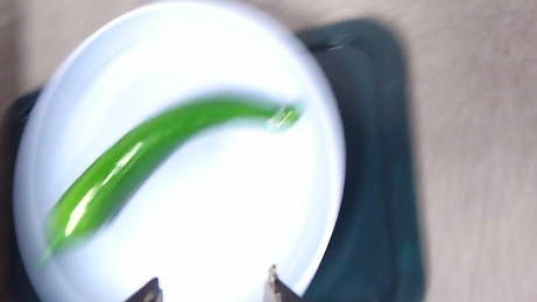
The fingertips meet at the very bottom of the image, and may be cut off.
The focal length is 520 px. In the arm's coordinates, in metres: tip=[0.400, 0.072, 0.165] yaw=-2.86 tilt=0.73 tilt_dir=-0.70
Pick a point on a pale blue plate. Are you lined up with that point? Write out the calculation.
Pale blue plate: pixel (228, 215)
Going straight down, the gripper lands at: (340, 299)
Gap right in the picture: about -0.058 m
Gap up in the picture: about 0.045 m
Picture right, in the arm's axes = (cos(yaw), sin(yaw)) = (cos(-2.86), sin(-2.86)) = (-0.961, -0.278)
Picture up, in the arm's axes = (-sin(yaw), cos(yaw)) = (0.278, -0.961)
Move = gap right * picture right + gap up * picture up = -0.058 * (-0.961, -0.278) + 0.045 * (0.278, -0.961) = (0.068, -0.027) m
Goal = tip + move = (0.400, 0.072) + (0.068, -0.027) = (0.468, 0.045) m
Length of the move = sqrt(0.068^2 + (-0.027)^2) = 0.073 m
Lined up (within 0.02 m)? 0.073 >= 0.02, so no
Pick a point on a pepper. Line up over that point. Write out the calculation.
Pepper: pixel (146, 152)
Going straight down, the gripper lands at: (340, 299)
Gap right in the picture: about -0.095 m
Gap up in the picture: about 0.078 m
Picture right, in the arm's axes = (cos(yaw), sin(yaw)) = (cos(-2.86), sin(-2.86)) = (-0.961, -0.278)
Picture up, in the arm's axes = (-sin(yaw), cos(yaw)) = (0.278, -0.961)
Move = gap right * picture right + gap up * picture up = -0.095 * (-0.961, -0.278) + 0.078 * (0.278, -0.961) = (0.113, -0.049) m
Goal = tip + move = (0.400, 0.072) + (0.113, -0.049) = (0.513, 0.023) m
Length of the move = sqrt(0.113^2 + (-0.049)^2) = 0.123 m
Lined up before moving (within 0.02 m)? 0.123 >= 0.02, so no
